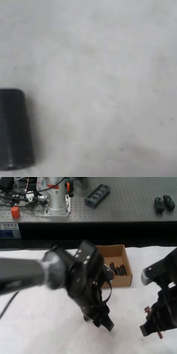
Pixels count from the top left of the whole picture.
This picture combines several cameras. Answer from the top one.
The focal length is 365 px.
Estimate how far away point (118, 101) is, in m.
0.148
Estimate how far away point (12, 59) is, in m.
0.148
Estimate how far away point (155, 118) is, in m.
0.148
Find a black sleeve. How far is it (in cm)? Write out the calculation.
Pixel: (10, 129)
Edges: (4, 88), (15, 169)
Size in pixels = sqrt((15 - 4)**2 + (169 - 88)**2) = 82 px
Actual size ~ 3.0 cm
Depth = focal length * actual size / size in pixels = 365 * 3.0 / 82 = 13.4 cm
